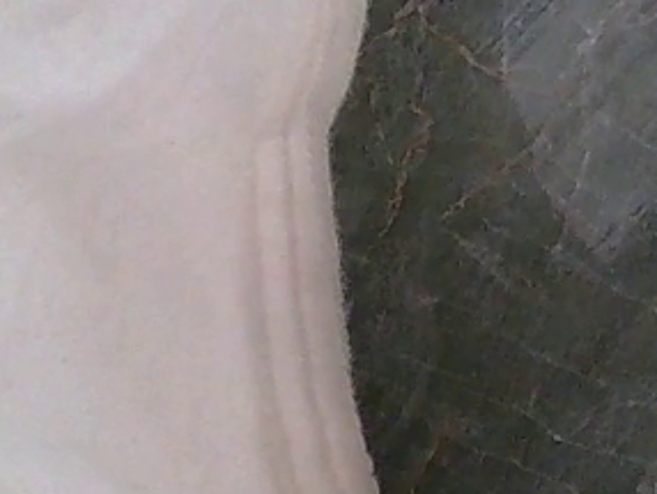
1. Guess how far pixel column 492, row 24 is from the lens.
Roughly 5.8in
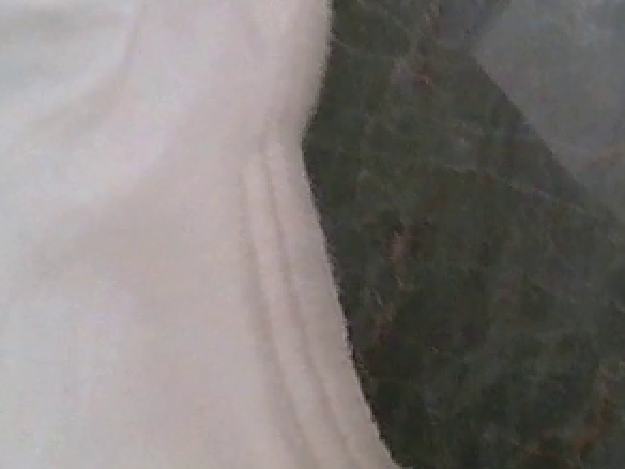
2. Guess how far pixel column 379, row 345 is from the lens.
Roughly 6.8in
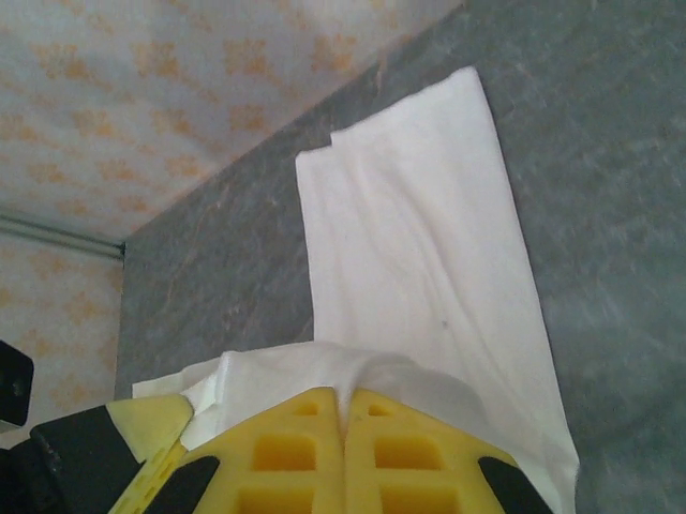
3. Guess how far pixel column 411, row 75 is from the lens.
Roughly 16.9in
